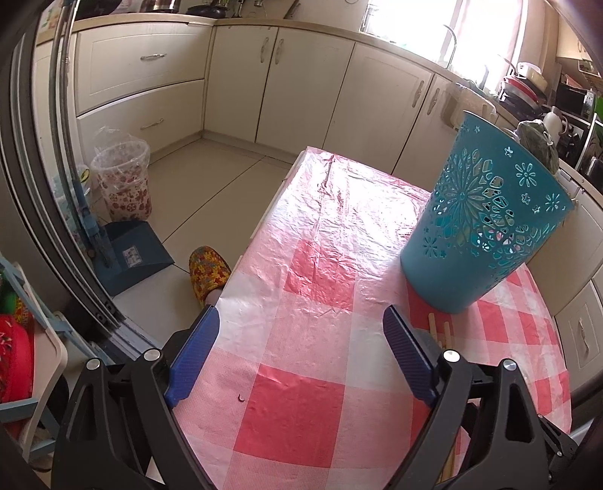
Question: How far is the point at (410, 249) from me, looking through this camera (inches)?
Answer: 8.2 in

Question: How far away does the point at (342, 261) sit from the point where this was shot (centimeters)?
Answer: 20.1 cm

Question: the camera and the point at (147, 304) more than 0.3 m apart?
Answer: yep

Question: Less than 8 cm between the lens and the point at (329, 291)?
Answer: nope

